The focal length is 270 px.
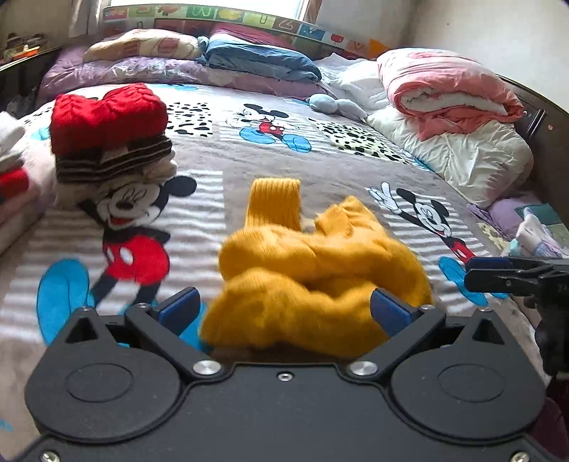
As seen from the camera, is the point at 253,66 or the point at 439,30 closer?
the point at 253,66

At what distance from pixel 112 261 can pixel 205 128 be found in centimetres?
45.0

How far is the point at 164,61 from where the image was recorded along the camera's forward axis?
902 mm

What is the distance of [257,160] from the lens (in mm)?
527

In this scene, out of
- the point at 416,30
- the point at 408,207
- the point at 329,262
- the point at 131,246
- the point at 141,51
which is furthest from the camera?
the point at 416,30

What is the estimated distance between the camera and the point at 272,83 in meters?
1.065

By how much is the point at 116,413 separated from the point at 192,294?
0.094 m

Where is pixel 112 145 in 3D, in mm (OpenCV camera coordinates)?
(-254, -122, 314)

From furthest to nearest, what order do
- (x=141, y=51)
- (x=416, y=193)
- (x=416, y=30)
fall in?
1. (x=416, y=30)
2. (x=141, y=51)
3. (x=416, y=193)

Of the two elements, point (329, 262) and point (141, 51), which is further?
point (141, 51)

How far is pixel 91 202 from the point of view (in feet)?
1.050

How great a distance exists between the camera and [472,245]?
51.4 centimetres

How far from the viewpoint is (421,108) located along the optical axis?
0.809m

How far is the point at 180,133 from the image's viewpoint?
562 mm

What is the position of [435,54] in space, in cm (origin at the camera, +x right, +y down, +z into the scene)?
(62.2, -72.9, 80.2)

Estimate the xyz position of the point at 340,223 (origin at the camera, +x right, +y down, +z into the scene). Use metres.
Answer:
(0.066, -0.007, 0.322)

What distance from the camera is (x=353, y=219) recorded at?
12.54 inches

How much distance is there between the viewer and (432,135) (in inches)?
31.81

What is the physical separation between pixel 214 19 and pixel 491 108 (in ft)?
4.752

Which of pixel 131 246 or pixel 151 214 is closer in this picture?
pixel 131 246

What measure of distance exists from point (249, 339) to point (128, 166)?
32.0 cm

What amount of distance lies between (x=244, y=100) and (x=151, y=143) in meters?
0.636

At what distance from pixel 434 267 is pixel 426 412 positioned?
43.4 centimetres
